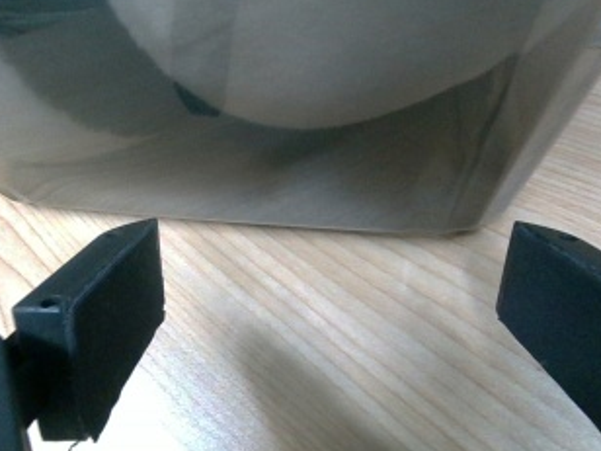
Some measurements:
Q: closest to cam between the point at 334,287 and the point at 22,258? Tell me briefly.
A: The point at 334,287 is closer.
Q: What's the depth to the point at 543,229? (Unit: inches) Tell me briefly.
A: It's 3.5 in away.
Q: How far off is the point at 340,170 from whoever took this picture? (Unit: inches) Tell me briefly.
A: 3.6 in or so.
